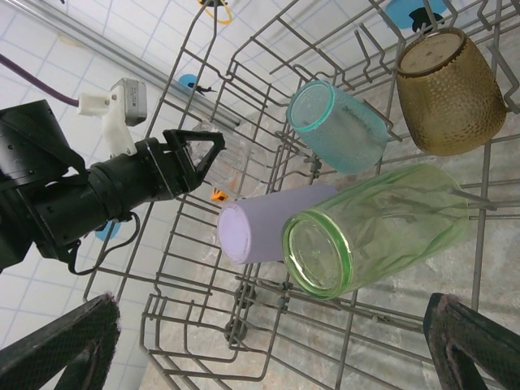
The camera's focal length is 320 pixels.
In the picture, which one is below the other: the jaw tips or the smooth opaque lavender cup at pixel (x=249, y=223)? The jaw tips
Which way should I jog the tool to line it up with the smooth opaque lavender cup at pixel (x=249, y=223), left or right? Left
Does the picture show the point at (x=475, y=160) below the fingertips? No
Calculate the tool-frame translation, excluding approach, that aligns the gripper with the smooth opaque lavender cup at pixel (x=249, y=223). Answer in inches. 0.6 inches left, 3.1 inches down
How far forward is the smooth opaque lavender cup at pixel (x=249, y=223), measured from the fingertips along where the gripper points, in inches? 7.1 inches
